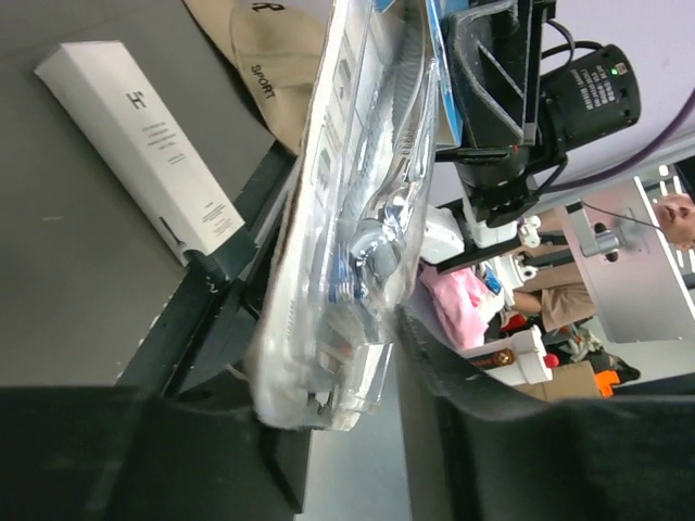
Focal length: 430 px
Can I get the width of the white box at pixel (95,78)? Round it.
From the image, the width of the white box at pixel (95,78) is estimated at 6 cm.
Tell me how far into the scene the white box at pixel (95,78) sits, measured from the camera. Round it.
The camera is separated from the white box at pixel (95,78) by 28 cm.
